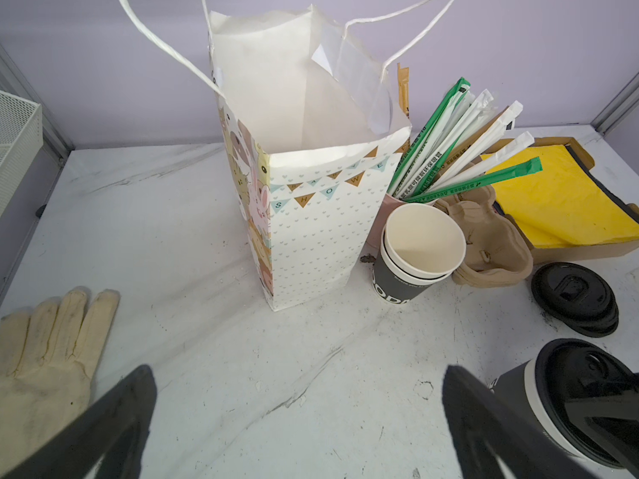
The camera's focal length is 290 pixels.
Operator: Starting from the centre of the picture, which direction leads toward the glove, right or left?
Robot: Left
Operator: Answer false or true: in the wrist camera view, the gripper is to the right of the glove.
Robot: True
